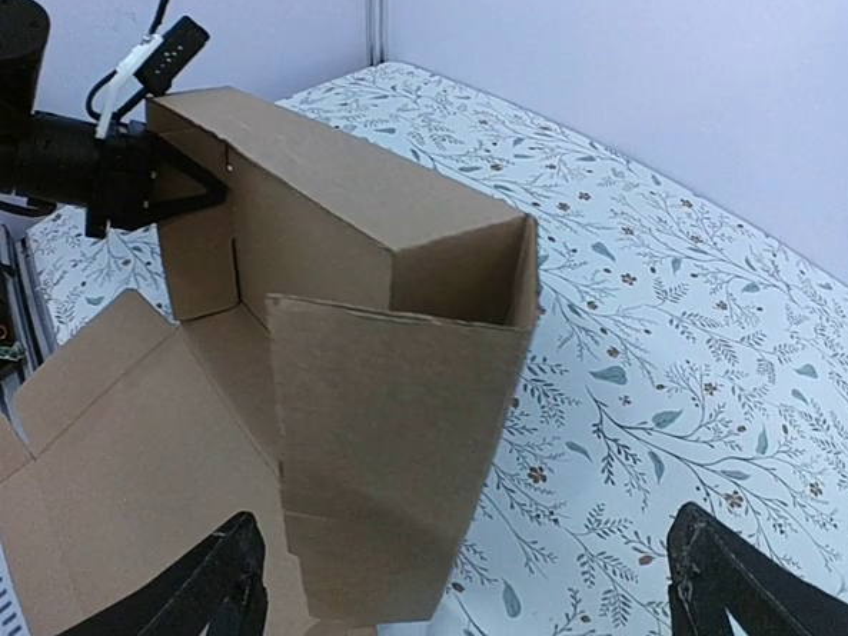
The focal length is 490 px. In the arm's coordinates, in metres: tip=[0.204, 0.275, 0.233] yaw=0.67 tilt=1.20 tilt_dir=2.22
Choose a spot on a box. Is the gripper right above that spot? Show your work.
Box: at (325, 393)
Where the gripper would land: (447, 627)
Error right in the image: about -0.033 m
Error up in the image: about 0.035 m
Image right, in the arm's axes = (cos(yaw), sin(yaw)) = (cos(0.67), sin(0.67)) = (0.784, 0.621)
Image up, in the arm's axes = (-sin(yaw), cos(yaw)) = (-0.621, 0.784)
Move = error right * image right + error up * image up = -0.033 * (0.784, 0.621) + 0.035 * (-0.621, 0.784) = (-0.048, 0.007) m
New position = tip + move = (0.204, 0.275) + (-0.048, 0.007) = (0.156, 0.282) m
Length of the move = sqrt((-0.048)^2 + 0.007^2) = 0.049 m
Lined up (within 0.02 m)? 0.049 >= 0.02, so no
